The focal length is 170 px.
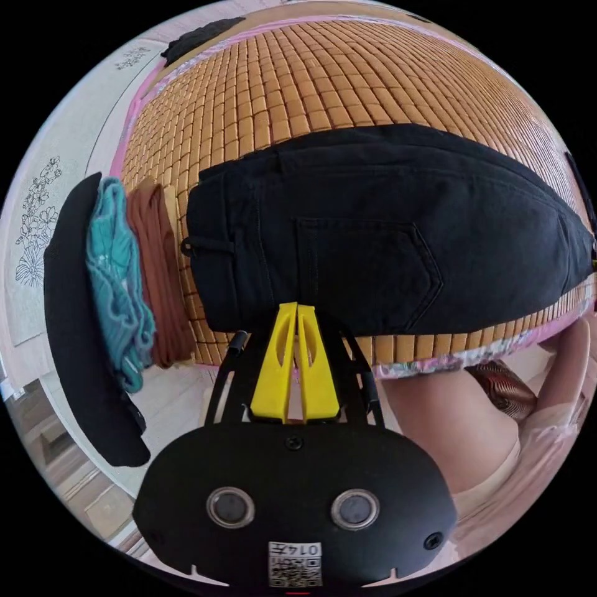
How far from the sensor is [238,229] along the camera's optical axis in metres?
0.162

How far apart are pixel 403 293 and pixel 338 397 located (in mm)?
119

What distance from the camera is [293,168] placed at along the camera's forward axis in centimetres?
14.0

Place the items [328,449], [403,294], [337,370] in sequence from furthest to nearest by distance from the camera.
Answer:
[403,294], [337,370], [328,449]

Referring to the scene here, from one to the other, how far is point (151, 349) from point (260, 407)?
6.01 inches

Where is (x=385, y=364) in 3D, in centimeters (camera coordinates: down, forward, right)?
(6.9, 18.1, 9.7)

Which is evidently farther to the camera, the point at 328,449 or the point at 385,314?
the point at 385,314

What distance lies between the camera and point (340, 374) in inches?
2.93

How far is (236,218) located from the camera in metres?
0.161

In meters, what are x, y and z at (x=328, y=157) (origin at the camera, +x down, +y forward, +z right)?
(-0.138, 0.129, 0.025)

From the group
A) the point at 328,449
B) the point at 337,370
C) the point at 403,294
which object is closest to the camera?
the point at 328,449

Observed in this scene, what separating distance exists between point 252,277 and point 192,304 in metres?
0.126

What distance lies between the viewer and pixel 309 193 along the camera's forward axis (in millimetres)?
143

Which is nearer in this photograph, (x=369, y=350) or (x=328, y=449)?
(x=328, y=449)

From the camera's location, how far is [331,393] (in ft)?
0.216

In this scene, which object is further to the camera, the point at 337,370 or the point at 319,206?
the point at 319,206

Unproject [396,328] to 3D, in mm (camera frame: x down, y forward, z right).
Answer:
(23, 152, 91)

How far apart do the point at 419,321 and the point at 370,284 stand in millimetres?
63

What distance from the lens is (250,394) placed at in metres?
0.064

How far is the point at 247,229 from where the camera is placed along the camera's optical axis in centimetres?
16.1

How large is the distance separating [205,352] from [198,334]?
1.15 inches

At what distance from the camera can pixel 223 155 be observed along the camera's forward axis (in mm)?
165

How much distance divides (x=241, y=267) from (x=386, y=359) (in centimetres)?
18.5
